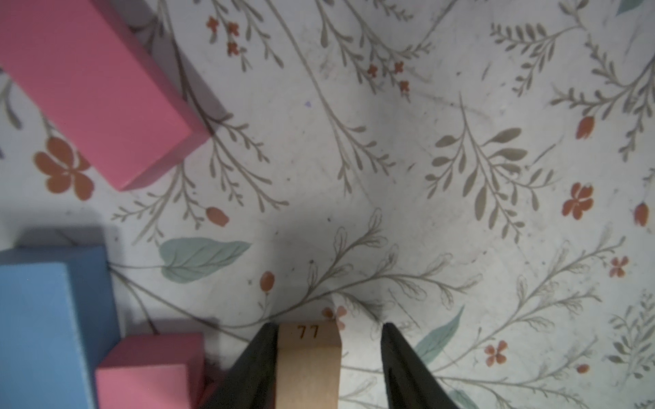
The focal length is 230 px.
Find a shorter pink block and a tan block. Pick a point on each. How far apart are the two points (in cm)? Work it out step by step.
Shorter pink block: pixel (149, 372), depth ≈ 7.6 cm
Tan block: pixel (307, 361), depth ≈ 8.4 cm
Gap in the image plane ≈ 5.2 cm
Depth gap = 8.4 - 7.6 = 0.8 cm
Straight-line distance = √(gap in the image plane² + depth gap²) = √(5.2² + 0.8²) = 5.3 cm
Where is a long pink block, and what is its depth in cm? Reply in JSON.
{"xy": [92, 88], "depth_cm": 6.1}
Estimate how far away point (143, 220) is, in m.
0.082
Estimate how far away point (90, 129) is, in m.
0.063
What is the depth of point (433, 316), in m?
0.106
